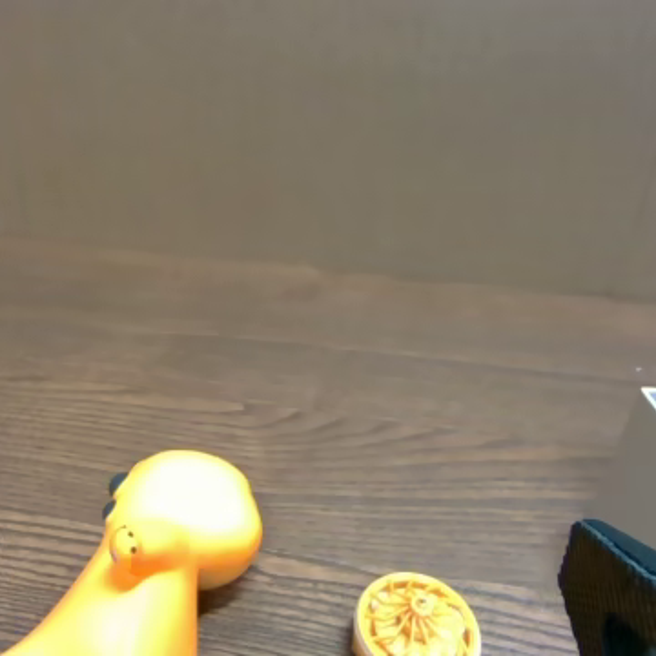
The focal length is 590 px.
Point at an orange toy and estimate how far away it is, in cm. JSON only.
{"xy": [181, 534], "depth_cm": 23.3}
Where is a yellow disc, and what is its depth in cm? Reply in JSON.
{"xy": [412, 613], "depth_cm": 24.8}
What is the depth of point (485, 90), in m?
0.511
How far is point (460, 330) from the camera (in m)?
0.514
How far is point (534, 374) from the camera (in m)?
0.459
